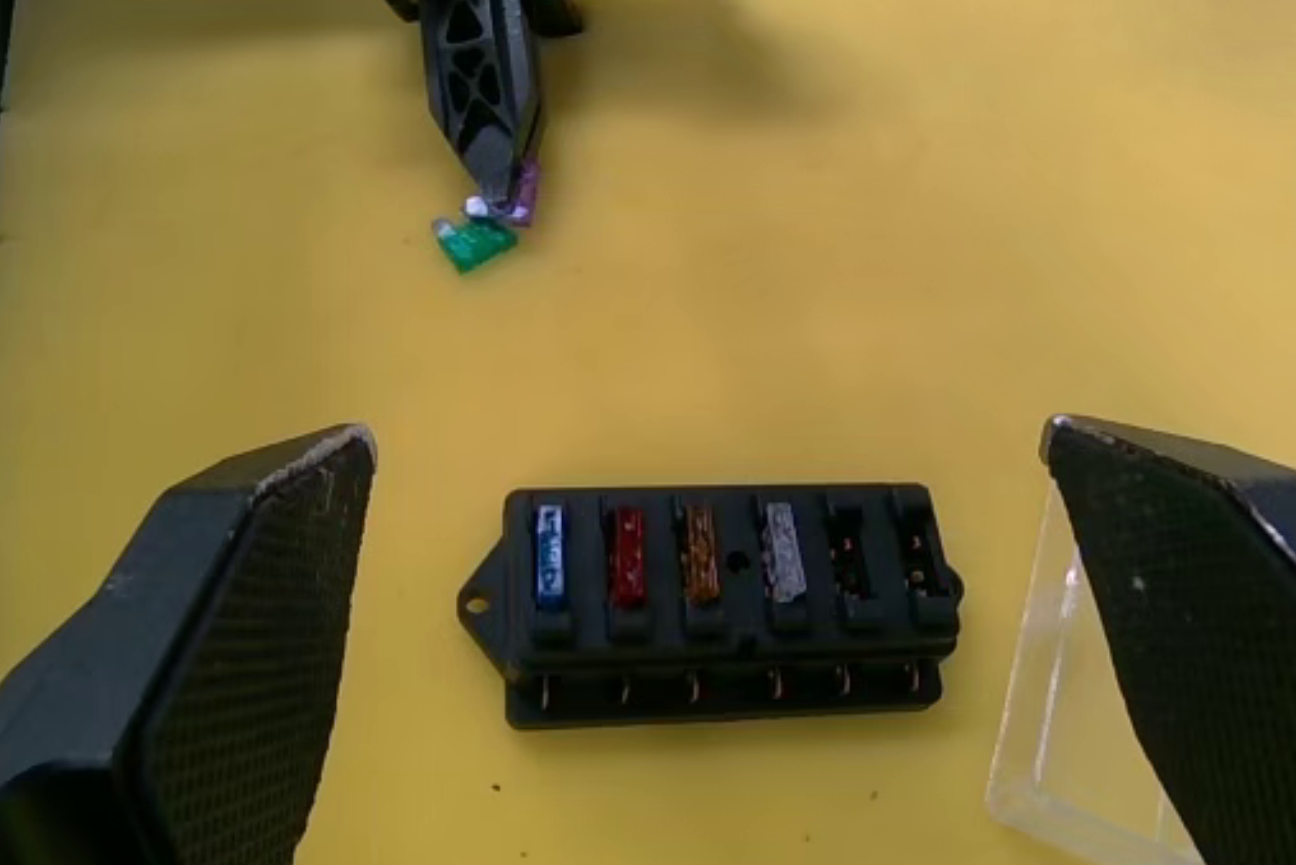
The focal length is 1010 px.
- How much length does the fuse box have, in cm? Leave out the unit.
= 9.9
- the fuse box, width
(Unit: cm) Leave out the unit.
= 4.3
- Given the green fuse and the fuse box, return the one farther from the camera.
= green fuse
